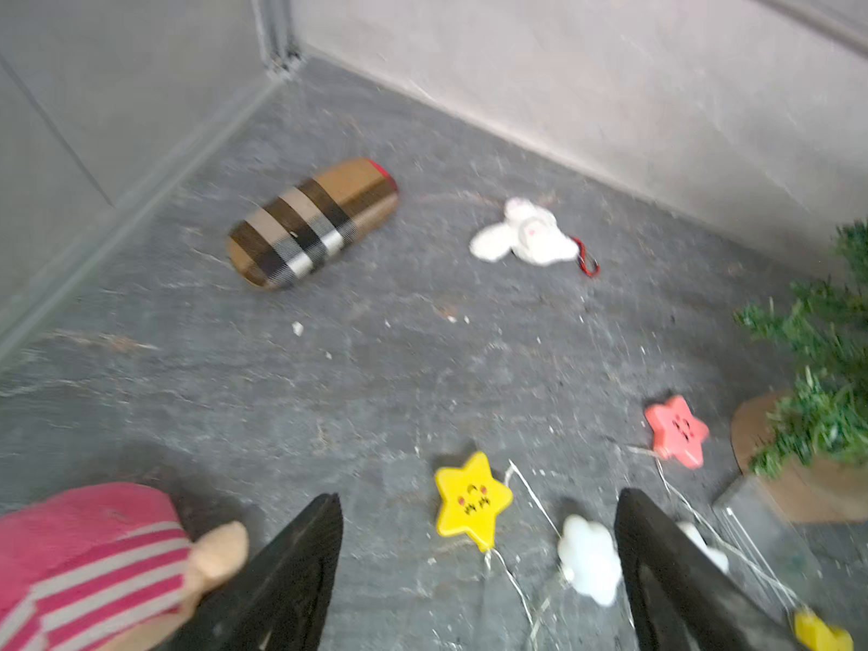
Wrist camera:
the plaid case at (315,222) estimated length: 6 inches
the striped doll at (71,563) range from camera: 6 inches
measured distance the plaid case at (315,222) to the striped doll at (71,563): 9 inches
